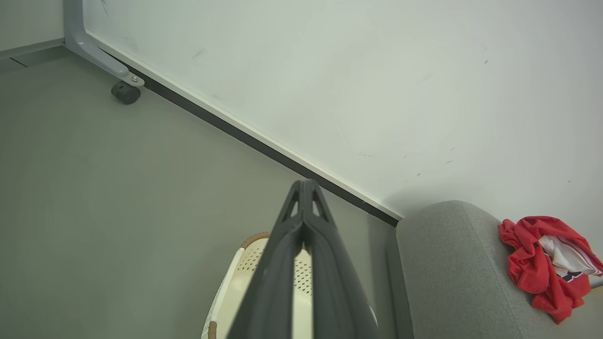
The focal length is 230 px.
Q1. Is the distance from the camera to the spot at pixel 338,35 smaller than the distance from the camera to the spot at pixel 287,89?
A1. yes

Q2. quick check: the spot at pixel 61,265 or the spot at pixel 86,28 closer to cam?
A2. spot at pixel 61,265

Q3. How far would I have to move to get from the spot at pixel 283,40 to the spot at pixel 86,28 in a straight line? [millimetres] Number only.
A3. 545

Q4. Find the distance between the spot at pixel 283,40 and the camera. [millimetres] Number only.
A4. 561

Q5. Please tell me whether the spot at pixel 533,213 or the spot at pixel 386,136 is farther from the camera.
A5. spot at pixel 533,213

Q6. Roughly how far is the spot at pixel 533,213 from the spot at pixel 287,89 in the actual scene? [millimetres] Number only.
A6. 999

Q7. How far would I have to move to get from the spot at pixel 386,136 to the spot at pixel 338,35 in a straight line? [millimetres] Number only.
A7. 318

